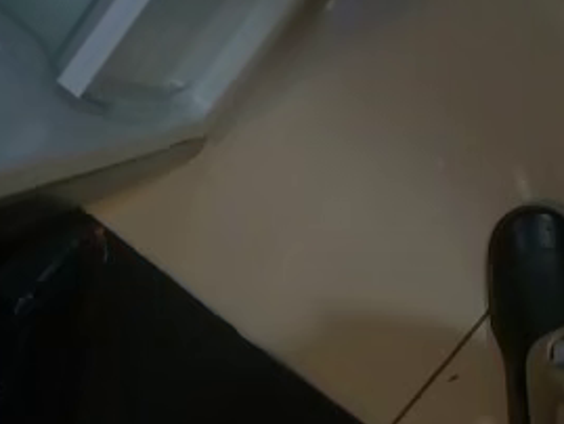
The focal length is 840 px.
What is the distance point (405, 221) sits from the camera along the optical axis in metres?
0.634

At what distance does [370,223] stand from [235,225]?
101 mm

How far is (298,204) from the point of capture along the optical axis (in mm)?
635

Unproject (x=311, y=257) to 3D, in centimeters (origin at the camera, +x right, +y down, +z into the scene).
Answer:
(2.2, 3.4, 64.2)

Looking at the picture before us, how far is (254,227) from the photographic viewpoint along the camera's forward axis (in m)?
0.639

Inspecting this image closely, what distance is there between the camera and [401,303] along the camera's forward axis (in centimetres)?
64.3

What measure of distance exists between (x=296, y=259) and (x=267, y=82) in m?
0.134

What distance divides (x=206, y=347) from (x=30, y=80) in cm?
30.8

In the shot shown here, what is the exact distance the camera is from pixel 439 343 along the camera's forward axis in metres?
0.644

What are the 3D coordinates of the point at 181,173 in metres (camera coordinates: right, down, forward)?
(-0.075, -0.029, 0.634)

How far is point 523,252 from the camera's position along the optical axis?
608 millimetres

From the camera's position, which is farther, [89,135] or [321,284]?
[321,284]

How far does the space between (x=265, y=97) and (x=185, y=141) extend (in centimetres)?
8.3

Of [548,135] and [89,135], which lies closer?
[89,135]

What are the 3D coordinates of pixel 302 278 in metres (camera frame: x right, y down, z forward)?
(0.016, 0.050, 0.644)

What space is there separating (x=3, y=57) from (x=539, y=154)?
39.5 cm

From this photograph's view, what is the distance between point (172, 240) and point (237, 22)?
0.583ft

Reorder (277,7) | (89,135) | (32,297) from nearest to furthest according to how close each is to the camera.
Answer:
1. (32,297)
2. (89,135)
3. (277,7)

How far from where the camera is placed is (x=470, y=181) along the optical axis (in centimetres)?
62.7

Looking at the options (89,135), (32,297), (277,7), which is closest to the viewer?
(32,297)

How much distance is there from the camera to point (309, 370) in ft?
2.134

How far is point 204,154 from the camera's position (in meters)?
0.631

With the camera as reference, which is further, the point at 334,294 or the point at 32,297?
the point at 334,294
